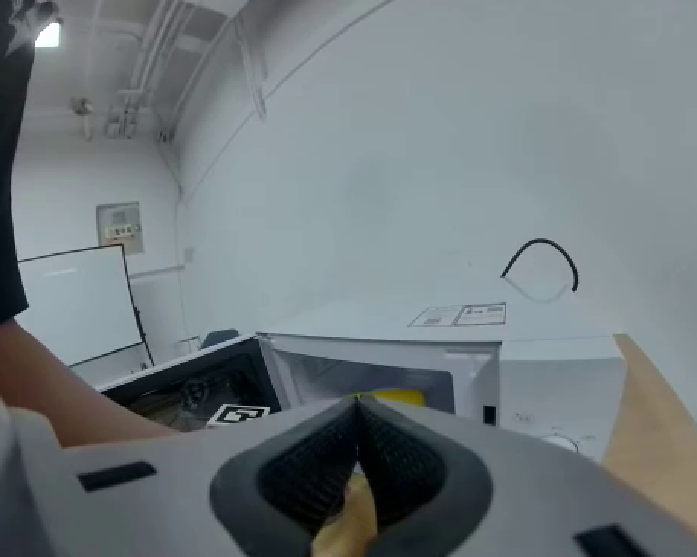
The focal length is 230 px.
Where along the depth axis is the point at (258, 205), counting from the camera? 1192 mm
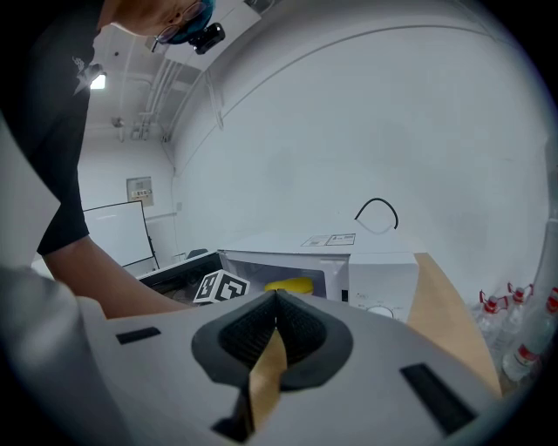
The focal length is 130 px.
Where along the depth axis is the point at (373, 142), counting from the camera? 482 mm
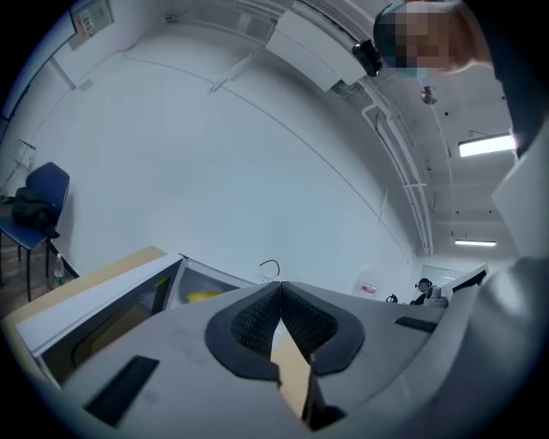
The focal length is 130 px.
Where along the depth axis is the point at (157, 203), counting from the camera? 633 mm
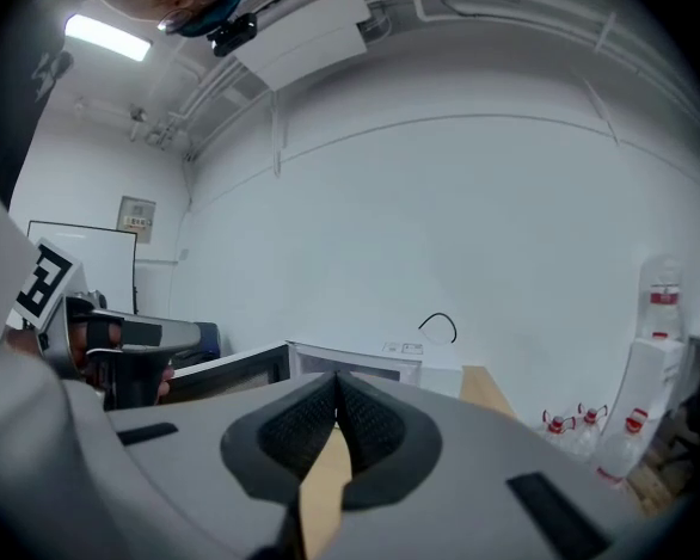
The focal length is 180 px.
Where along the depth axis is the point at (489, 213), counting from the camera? 709 mm
